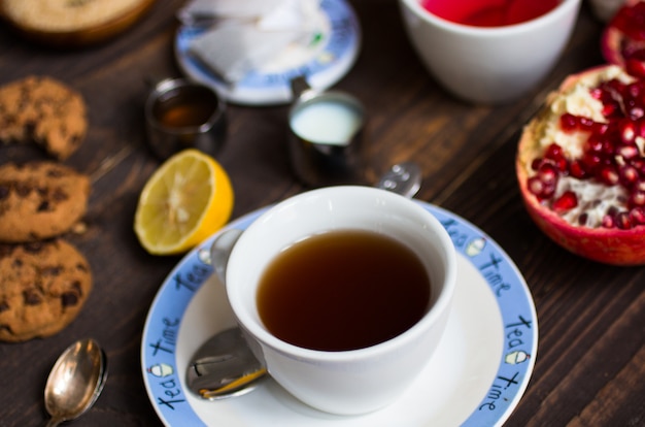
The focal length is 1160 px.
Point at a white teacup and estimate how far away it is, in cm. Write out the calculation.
Location: (351, 365)
Endpoints: (294, 196), (388, 402)
Size in the image = √((388 - 294)² + (402 - 196)²) = 226 px
True size ≈ 8.5 cm
Depth = focal length × true size / size in the image = 1160 × 8.5 / 226 = 43.6 cm
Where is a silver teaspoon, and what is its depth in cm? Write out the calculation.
Location: (231, 348)
Endpoints: (198, 395), (416, 166)
Size in the image = √((416 - 198)² + (395 - 166)²) = 316 px
True size ≈ 12.5 cm
Depth = focal length × true size / size in the image = 1160 × 12.5 / 316 = 45.9 cm
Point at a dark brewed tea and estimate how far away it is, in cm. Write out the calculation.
Location: (343, 292)
Endpoints: (259, 300), (428, 282)
Size in the image = √((428 - 259)² + (300 - 282)²) = 170 px
True size ≈ 6.6 cm
Depth = focal length × true size / size in the image = 1160 × 6.6 / 170 = 45.0 cm
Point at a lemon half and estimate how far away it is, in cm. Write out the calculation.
Location: (182, 203)
Endpoints: (145, 249), (216, 162)
Size in the image = √((216 - 145)² + (249 - 162)²) = 112 px
True size ≈ 5.2 cm
Depth = focal length × true size / size in the image = 1160 × 5.2 / 112 = 53.9 cm
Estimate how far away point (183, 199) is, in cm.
54.0
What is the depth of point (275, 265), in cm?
46.0
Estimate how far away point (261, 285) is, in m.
0.45
